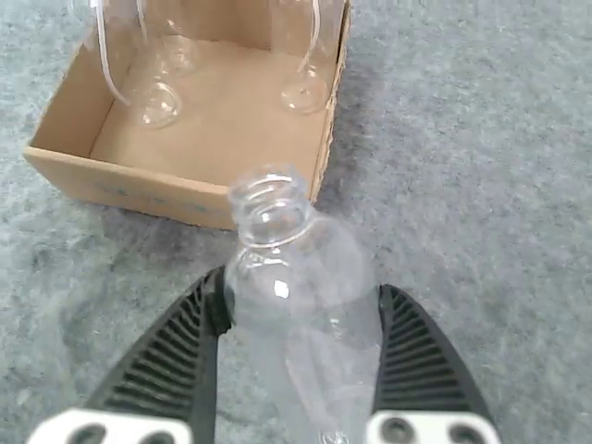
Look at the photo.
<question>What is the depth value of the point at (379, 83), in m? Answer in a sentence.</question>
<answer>Measured from the camera, the point at (379, 83) is 0.329 m away.</answer>
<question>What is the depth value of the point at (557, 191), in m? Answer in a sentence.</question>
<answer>Measured from the camera, the point at (557, 191) is 0.292 m away.</answer>
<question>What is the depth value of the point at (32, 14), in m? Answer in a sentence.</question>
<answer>Measured from the camera, the point at (32, 14) is 0.347 m away.</answer>
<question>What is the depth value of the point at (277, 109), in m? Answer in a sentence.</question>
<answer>Measured from the camera, the point at (277, 109) is 0.310 m away.</answer>
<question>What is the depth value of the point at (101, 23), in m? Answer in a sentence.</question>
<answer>Measured from the camera, the point at (101, 23) is 0.236 m away.</answer>
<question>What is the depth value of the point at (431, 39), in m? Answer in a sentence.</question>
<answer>Measured from the camera, the point at (431, 39) is 0.354 m away.</answer>
